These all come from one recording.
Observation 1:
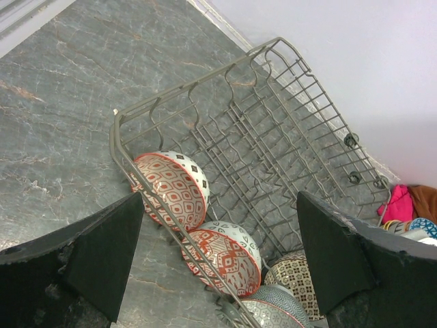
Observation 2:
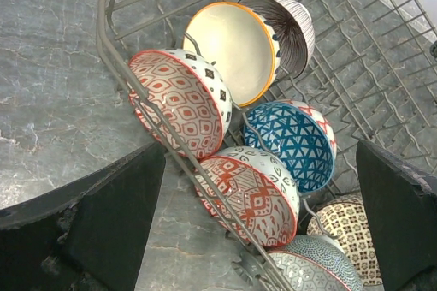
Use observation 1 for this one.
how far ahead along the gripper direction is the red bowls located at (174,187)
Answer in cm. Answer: 11.9
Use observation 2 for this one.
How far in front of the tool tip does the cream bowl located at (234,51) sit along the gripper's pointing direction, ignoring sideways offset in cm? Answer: 19.8
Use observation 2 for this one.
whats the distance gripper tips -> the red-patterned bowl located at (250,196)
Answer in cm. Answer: 21.6
